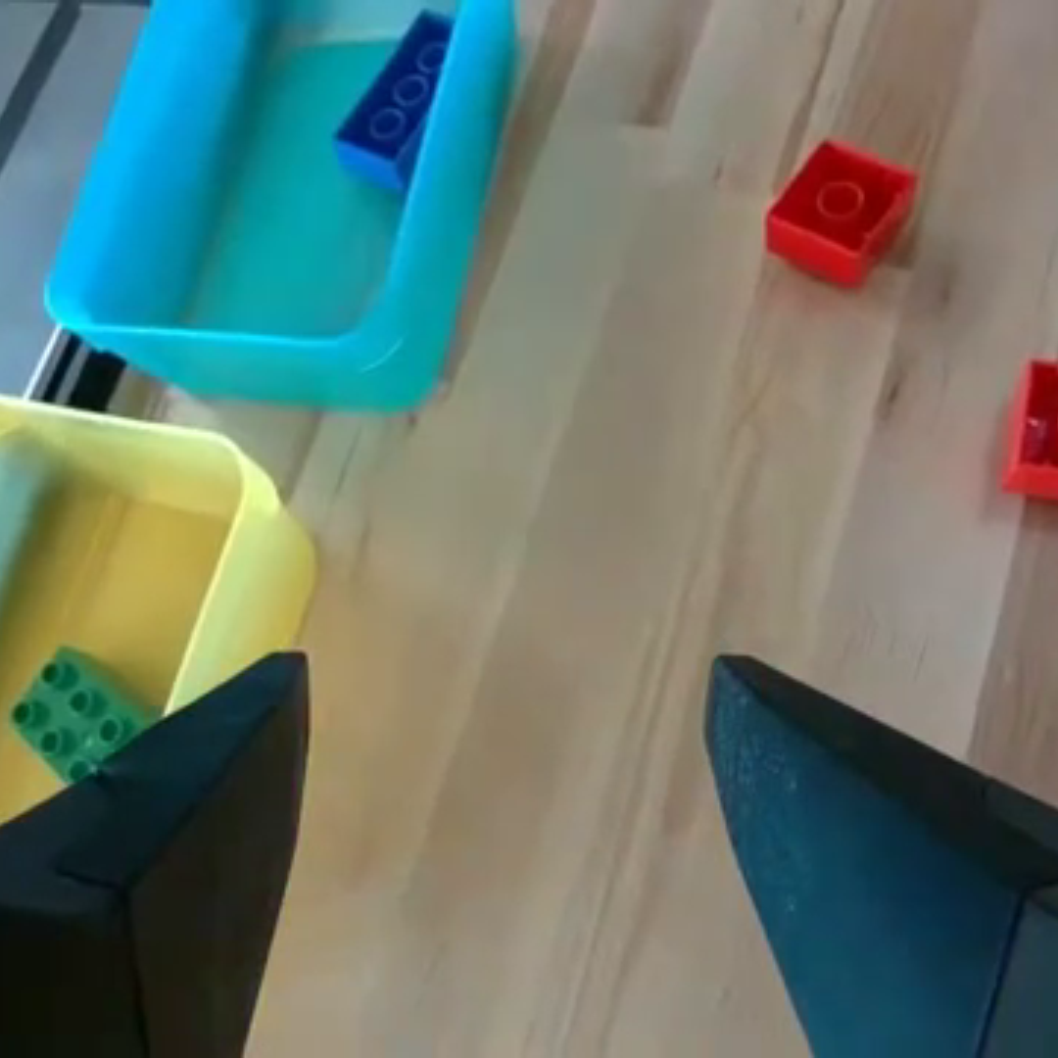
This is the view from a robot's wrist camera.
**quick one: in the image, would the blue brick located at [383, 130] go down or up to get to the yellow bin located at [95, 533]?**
down

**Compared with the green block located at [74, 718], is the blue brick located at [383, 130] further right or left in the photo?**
right

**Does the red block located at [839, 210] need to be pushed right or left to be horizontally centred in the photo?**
left

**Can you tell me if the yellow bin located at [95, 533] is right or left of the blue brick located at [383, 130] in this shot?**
left

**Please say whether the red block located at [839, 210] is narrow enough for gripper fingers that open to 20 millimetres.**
no

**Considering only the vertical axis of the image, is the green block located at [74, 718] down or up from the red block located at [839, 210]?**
down

